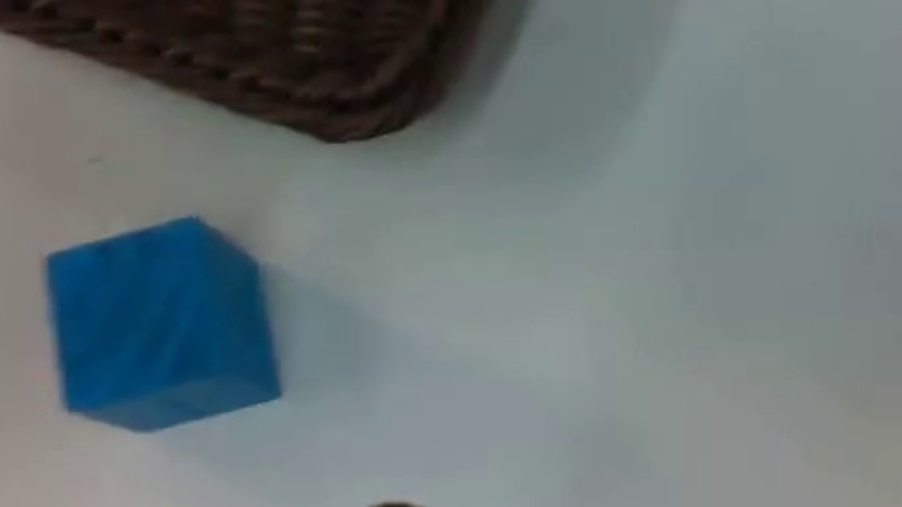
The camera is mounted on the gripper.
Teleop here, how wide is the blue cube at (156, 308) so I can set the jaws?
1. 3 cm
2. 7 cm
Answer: 2
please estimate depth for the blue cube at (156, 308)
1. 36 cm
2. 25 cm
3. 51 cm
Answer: 1
